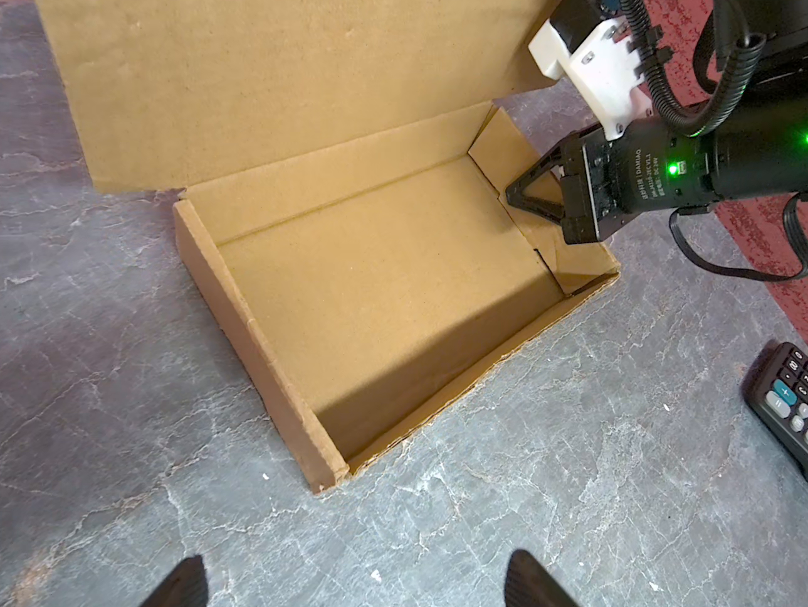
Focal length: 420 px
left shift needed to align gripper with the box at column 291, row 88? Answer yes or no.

Yes

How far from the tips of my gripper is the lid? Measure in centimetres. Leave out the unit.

18.5

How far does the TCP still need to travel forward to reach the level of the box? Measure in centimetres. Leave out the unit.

17.3

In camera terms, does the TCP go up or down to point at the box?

up

